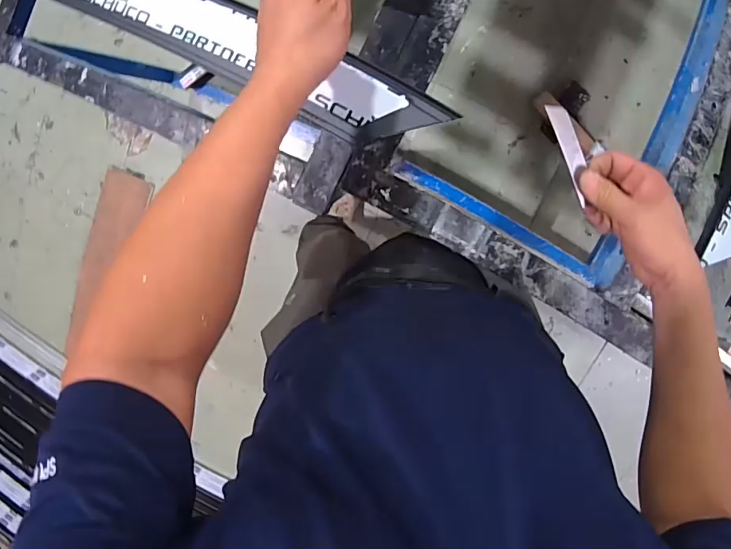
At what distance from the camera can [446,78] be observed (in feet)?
4.111

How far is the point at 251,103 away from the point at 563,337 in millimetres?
1324

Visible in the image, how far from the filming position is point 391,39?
0.502 meters

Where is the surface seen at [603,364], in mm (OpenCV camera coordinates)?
(771, 284, 1425)

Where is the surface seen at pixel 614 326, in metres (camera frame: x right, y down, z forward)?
(0.310, 0.063, 0.549)

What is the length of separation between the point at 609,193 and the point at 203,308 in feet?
1.118

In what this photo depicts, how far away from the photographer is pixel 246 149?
1.075 feet

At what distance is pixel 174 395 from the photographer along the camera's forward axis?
0.983ft

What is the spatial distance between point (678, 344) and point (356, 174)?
1.237 feet

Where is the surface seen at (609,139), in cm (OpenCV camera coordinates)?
(69.7, -36.9, 122.3)

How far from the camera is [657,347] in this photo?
387 mm

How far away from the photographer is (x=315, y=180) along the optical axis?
21.64 inches

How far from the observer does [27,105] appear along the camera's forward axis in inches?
56.10

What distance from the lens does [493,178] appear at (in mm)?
1329

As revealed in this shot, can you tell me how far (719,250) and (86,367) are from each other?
62.2 cm

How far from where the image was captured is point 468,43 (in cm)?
122.8
